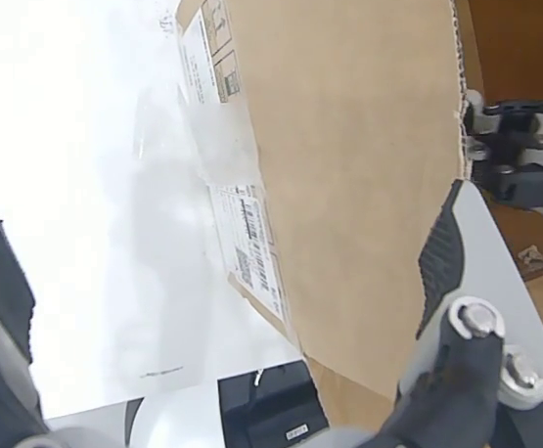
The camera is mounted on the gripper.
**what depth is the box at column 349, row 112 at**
The box at column 349, row 112 sits about 0.159 m away.

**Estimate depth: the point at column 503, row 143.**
Approximately 0.300 m.

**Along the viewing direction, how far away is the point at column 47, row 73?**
I'd estimate 0.346 m.

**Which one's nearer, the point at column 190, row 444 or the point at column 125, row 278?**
It looks like the point at column 125, row 278 is nearer.

